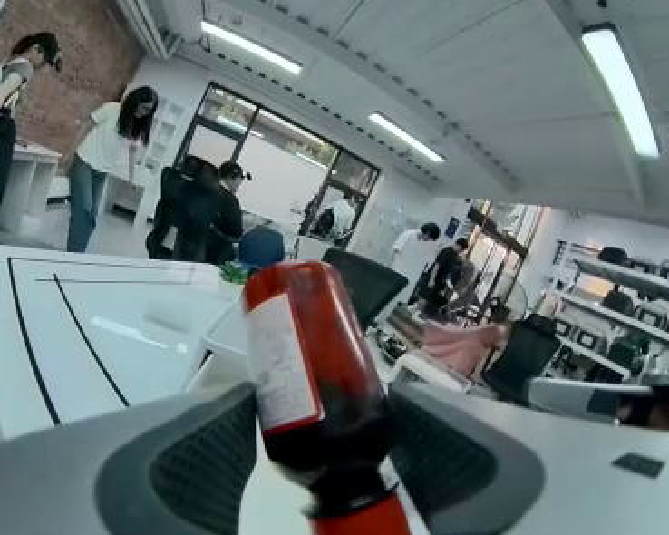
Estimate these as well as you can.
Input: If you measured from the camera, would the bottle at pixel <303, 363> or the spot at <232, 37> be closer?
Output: The bottle at pixel <303, 363>, I think.
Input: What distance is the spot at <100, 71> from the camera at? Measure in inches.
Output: Close to 85.3 inches.
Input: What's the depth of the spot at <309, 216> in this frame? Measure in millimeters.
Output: That's 3969 millimeters.
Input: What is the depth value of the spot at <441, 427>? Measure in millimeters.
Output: 67 millimeters from the camera.
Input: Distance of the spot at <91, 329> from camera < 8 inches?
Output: no
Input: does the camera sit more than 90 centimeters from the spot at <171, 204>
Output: yes
